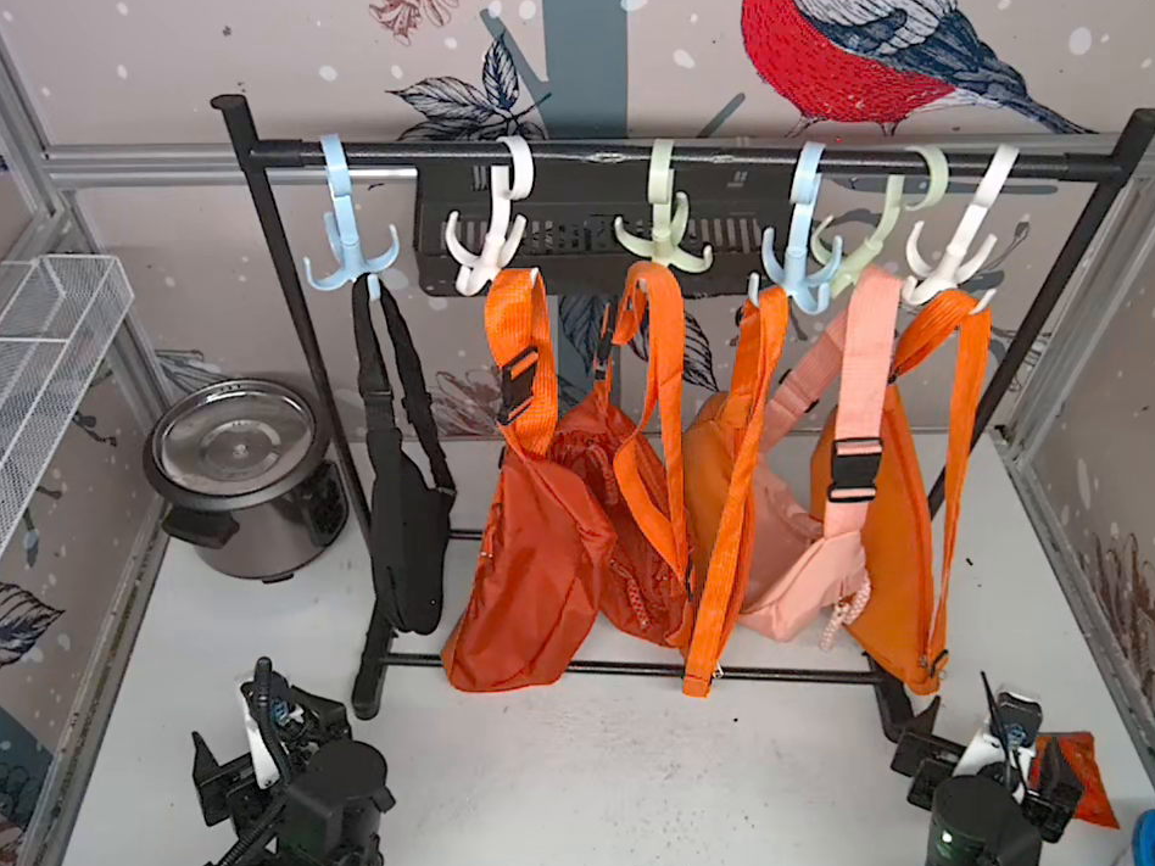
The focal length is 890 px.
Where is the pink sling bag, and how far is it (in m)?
(810, 582), 0.859 m
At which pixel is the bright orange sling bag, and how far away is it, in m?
(903, 605), 0.899 m
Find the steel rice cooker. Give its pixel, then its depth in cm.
(251, 452), 102.2 cm
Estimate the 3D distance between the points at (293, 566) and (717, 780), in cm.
55.2
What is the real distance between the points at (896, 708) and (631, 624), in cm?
29.3
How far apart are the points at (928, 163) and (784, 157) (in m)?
0.10
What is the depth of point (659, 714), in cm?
96.7
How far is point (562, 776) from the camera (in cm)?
92.9
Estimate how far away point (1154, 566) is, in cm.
98.6
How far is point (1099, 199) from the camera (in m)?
0.63
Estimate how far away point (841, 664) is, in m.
1.00
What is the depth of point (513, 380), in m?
0.73
